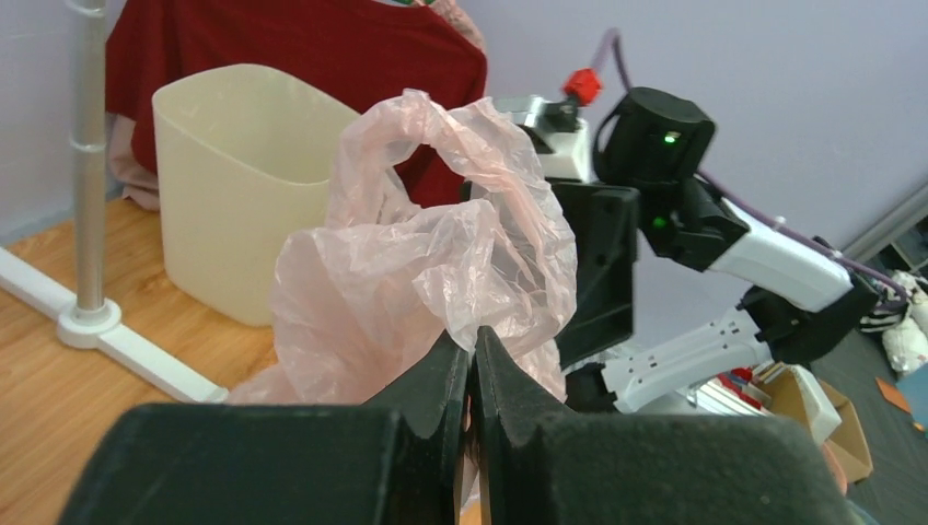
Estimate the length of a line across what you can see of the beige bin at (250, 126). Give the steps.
Physical size ≈ 31.0 cm
Edges: (194, 296), (267, 68)
Size in pixels = √((267 − 194)² + (296 − 68)²) = 239 px
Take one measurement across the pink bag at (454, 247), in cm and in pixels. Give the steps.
Physical size ≈ 9.9 cm
Edges: (283, 247), (575, 247)
Size in pixels = 575 − 283 = 292 px
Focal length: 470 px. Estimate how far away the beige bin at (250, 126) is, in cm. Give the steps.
Depth = focal length × physical size ÷ size in pixels = 470 × 31.0 ÷ 239 = 61.0 cm
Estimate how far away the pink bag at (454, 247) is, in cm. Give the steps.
Depth = focal length × physical size ÷ size in pixels = 470 × 9.9 ÷ 292 = 15.9 cm
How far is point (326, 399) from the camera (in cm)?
16.2
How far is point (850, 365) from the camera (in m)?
3.178
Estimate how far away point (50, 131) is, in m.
0.578
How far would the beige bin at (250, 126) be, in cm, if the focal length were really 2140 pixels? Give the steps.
Depth = focal length × physical size ÷ size in pixels = 2140 × 31.0 ÷ 239 = 277.6 cm
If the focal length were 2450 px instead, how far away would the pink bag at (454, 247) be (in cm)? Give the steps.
Depth = focal length × physical size ÷ size in pixels = 2450 × 9.9 ÷ 292 = 83.1 cm
